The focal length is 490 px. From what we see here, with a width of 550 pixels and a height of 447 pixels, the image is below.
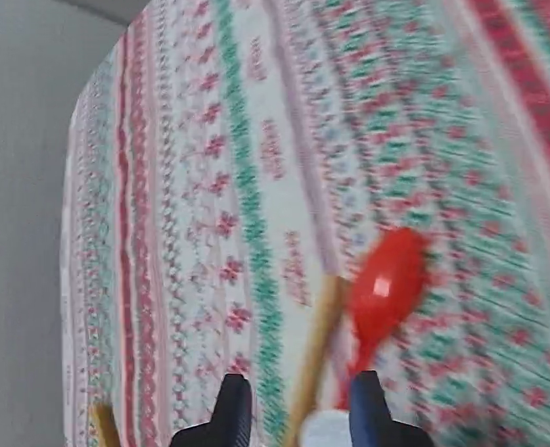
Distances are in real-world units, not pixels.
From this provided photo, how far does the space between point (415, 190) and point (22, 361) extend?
0.585m

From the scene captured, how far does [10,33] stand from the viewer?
0.733m

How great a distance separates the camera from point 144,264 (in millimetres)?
342

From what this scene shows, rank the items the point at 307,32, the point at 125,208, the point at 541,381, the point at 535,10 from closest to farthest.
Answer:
the point at 541,381 < the point at 535,10 < the point at 307,32 < the point at 125,208

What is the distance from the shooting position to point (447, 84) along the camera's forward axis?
0.188 m

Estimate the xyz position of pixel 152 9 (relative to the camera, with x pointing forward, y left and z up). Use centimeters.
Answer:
(44.2, 12.3, 21.2)

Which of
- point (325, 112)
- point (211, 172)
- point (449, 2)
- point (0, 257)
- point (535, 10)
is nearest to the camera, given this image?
point (535, 10)

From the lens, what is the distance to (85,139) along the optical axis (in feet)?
1.615

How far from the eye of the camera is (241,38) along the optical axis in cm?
31.0

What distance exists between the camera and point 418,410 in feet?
0.542

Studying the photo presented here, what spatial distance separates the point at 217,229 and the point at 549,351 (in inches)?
7.74

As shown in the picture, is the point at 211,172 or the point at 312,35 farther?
the point at 211,172

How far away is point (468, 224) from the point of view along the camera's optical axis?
17.0cm

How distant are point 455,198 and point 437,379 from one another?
68 mm

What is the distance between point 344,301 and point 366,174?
2.21 inches

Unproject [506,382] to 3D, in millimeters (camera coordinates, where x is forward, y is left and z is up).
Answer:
(144, -77, -52)

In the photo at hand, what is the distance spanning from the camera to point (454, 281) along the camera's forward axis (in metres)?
0.168

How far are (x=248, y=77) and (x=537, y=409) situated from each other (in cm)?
24.1

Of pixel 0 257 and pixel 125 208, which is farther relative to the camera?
pixel 0 257

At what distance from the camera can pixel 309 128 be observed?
244 mm

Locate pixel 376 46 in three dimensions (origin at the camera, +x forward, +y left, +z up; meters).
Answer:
(0.221, -0.048, 0.085)

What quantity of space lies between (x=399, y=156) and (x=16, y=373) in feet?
1.908
